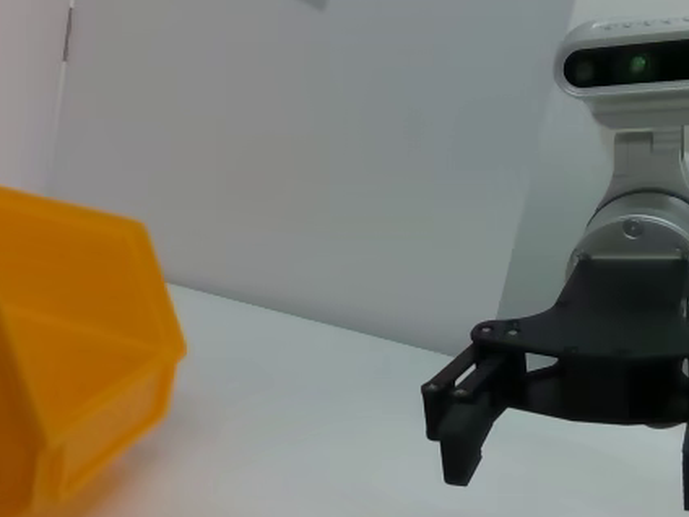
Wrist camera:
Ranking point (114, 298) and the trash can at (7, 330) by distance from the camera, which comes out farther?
Point (114, 298) is further.

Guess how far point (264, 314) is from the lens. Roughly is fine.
I'd say 812 mm.

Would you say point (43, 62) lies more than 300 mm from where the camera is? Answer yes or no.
yes

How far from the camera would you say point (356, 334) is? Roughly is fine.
Its depth is about 813 mm.

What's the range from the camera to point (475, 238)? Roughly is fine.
808 mm from the camera.

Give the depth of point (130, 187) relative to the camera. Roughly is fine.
Close to 850 mm.

